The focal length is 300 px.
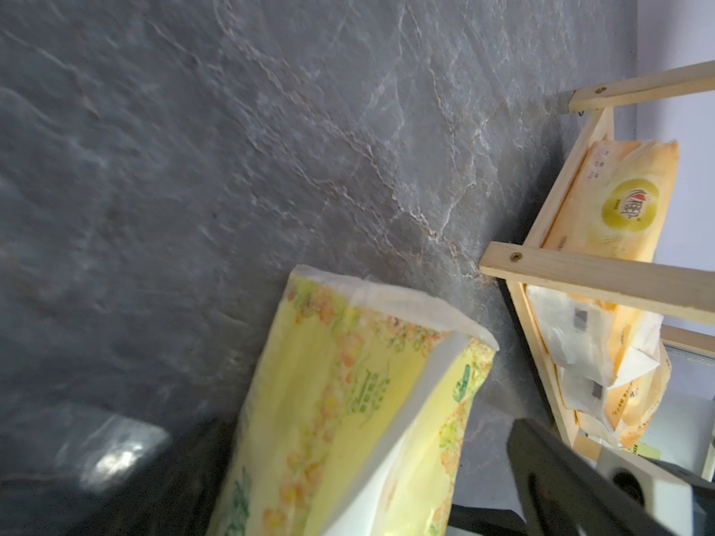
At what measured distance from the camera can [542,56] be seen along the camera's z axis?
19.6cm

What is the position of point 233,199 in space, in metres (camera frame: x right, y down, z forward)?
(-0.037, -0.019, 0.091)

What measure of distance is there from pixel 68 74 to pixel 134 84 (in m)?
0.012

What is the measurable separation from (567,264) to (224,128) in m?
0.167

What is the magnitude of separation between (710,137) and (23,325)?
2.142 ft

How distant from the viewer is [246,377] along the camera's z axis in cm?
10.3

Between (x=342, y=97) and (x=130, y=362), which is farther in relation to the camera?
(x=342, y=97)

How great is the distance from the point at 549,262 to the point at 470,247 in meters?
0.041

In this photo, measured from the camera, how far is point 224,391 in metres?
0.099

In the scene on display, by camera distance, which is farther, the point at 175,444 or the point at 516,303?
the point at 516,303

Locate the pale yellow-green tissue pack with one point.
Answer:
[348,394]

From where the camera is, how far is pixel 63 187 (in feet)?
0.222

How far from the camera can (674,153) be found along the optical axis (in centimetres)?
17.7

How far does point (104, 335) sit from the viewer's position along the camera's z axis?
0.077 meters

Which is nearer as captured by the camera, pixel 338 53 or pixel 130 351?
pixel 130 351

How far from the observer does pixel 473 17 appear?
14.6 cm

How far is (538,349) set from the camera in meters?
0.219

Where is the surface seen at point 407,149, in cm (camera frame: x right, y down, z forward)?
(2.2, -4.9, 13.3)
